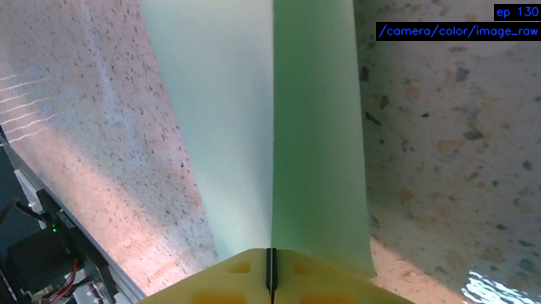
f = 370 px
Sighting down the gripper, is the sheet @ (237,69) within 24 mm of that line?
No
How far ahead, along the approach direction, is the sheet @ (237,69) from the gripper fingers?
Roughly 30 mm ahead of the tips.
